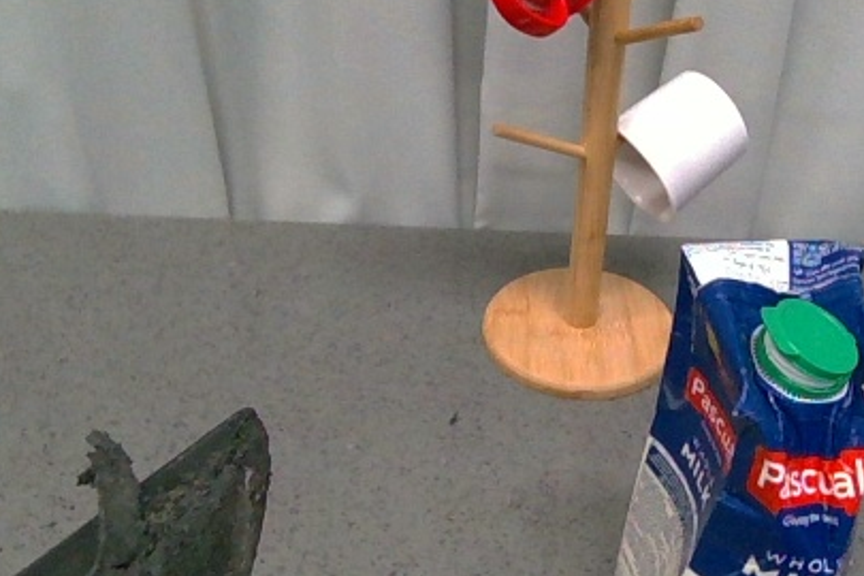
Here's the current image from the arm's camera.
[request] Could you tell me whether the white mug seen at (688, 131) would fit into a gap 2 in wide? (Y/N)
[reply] N
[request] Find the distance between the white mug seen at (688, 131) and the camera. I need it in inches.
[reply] 19.6 in
